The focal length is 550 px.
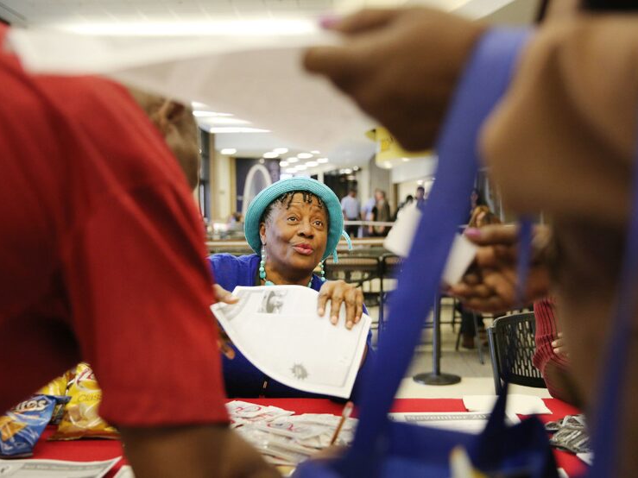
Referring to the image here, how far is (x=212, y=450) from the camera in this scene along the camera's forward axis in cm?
57

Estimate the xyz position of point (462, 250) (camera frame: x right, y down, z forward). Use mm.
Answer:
(156, 13, 602)

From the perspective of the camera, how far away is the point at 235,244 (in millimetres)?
6085

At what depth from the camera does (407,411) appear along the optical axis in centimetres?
142

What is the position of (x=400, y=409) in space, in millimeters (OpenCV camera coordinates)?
(210, 440, 1428)

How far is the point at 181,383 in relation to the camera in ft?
1.81

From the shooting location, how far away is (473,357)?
16.7 feet

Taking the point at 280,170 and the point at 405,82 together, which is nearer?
the point at 405,82

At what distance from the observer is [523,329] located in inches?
79.5

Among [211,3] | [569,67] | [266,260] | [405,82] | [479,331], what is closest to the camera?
[569,67]

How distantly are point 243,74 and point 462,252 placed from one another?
29 centimetres

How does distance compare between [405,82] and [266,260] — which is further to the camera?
[266,260]

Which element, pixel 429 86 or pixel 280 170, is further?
pixel 280 170

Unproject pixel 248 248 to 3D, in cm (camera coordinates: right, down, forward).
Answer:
(-73, 10, 574)

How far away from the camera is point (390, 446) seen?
0.55 m

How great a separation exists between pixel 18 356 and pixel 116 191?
0.27 metres

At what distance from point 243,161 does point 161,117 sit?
68.2 ft

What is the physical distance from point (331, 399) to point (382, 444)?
1.08 m

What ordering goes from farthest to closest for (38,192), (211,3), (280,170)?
(280,170)
(211,3)
(38,192)

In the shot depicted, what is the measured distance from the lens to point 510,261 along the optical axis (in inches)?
26.9

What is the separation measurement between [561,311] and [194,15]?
24.4 feet

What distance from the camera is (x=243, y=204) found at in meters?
20.7

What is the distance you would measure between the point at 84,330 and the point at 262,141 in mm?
17515
